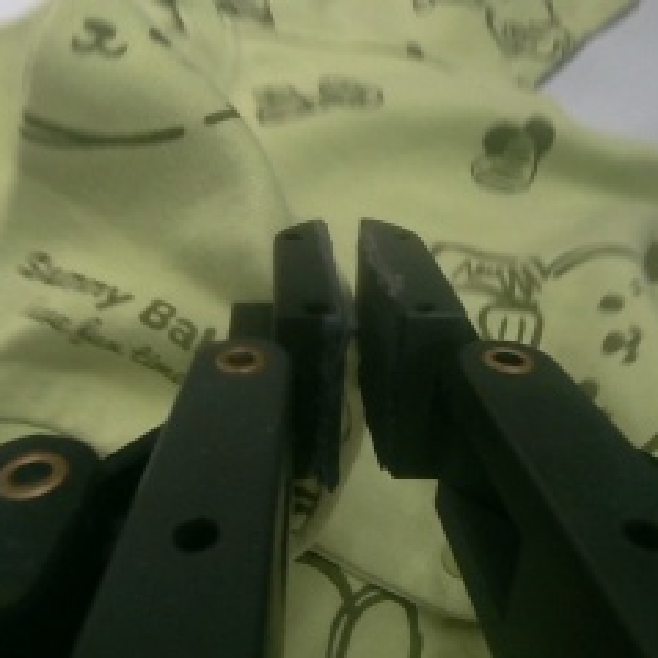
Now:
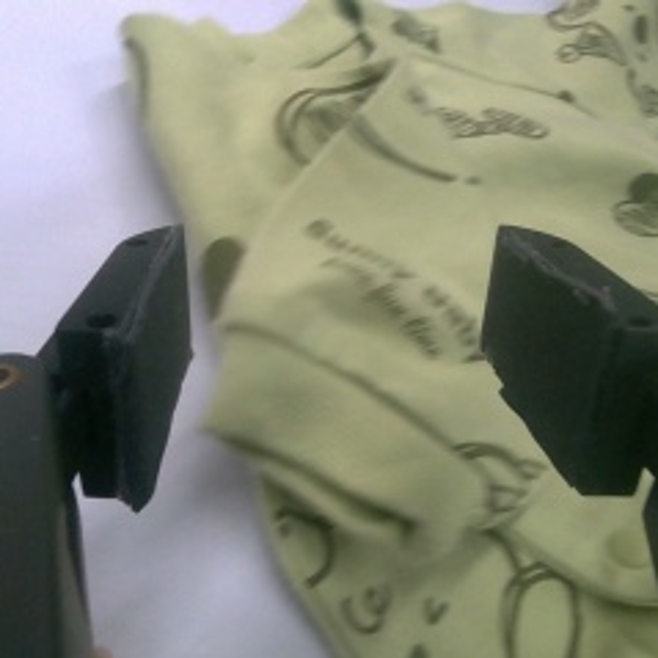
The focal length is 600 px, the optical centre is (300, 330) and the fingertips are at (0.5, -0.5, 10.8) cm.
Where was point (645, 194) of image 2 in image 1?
[503, 146]
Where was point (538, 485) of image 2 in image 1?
[345, 500]
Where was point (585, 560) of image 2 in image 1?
[415, 576]
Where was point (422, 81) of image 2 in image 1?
[246, 62]
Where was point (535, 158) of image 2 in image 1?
[373, 126]
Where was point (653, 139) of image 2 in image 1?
[510, 83]
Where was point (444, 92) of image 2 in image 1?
[272, 70]
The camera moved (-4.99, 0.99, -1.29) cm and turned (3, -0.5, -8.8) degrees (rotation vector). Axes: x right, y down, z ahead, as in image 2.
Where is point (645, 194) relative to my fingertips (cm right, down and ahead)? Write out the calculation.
Same point in image 1: (503, 146)
Lens distortion: small
With the camera's turn undone = (503, 146) rotated by (-3, 0.5, 8.8) degrees = (529, 212)
Disparity in x = 529 - 645 = -116 px
Pixels from centre = 529 - 300 = 229 px
Depth = (focal length × move right - pixels from centre × move ahead) / disparity = (600 × (-4.99) - 229 × (-1.29)) / (-116) = (-2994 - (-295.41)) / (-116) = -2698.59 / (-116) = 23.3 cm
Right of the camera ≈ 13.6 cm
Down from the camera ≈ -5.4 cm
Offset = (right, down, depth) - fingertips = (13.6, -5.4, 23.3) - (0.5, -0.5, 10.8) = (13.1, -4.9, 12.5) cm
Between the fingers? no
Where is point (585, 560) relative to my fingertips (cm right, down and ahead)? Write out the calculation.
Same point in image 1: (415, 576)
Lens distortion: small
With the camera's turn undone = (415, 576) rotated by (-3, 0.5, 8.8) degrees = (381, 629)
Disparity in x = 381 - 585 = -204 px
Pixels from centre = 381 - 300 = 81 px
Depth = (focal length × move right - pixels from centre × move ahead) / disparity = (600 × (-4.99) - 81 × (-1.29)) / (-204) = (-2994 - (-104.49)) / (-204) = -2889.51 / (-204) = 14.2 cm
Right of the camera = (x - centre x) × depth / focal length = (585 - 300) × 14.2 / 600 = 6.7 cm
Down from the camera = (y - centre y) × depth / focal length = (560 - 330) × 14.2 / 600 = 5.4 cm
Offset = (right, down, depth) - fingertips = (6.7, 5.4, 14.2) - (0.5, -0.5, 10.8) = (6.2, 5.9, 3.4) cm
Between the fingers? no
